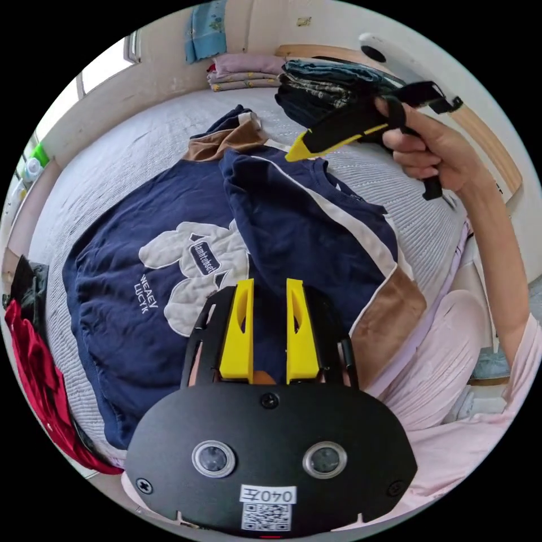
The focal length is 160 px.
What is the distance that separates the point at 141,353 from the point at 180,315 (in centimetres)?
8.3

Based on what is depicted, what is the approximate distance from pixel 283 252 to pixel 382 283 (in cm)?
14.7

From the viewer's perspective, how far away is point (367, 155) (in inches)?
14.74

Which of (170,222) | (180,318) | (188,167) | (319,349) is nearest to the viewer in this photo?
(319,349)

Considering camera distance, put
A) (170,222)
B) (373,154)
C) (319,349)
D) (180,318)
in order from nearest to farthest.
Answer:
(319,349), (180,318), (170,222), (373,154)

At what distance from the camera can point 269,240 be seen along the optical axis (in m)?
0.20

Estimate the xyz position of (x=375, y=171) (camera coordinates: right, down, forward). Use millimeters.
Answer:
(284, -292, 339)

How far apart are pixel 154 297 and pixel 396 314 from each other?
33.8cm

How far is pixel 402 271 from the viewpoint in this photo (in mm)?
203

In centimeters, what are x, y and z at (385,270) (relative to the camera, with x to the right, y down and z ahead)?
(16.0, -0.7, 19.8)

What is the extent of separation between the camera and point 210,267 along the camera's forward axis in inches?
7.54

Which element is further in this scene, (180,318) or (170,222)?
(170,222)

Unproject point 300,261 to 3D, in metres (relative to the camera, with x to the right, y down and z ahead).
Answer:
(0.033, -0.018, 0.201)

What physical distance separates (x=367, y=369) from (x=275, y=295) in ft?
0.51

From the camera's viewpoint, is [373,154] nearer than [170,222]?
No

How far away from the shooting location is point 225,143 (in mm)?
285

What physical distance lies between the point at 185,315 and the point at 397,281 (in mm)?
298

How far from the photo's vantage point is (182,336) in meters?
0.17

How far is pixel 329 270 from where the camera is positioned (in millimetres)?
201

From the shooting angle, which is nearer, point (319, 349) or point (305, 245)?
point (319, 349)

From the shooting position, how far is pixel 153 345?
15.5cm

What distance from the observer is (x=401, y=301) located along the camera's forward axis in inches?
7.54

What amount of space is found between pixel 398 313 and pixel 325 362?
0.658 ft
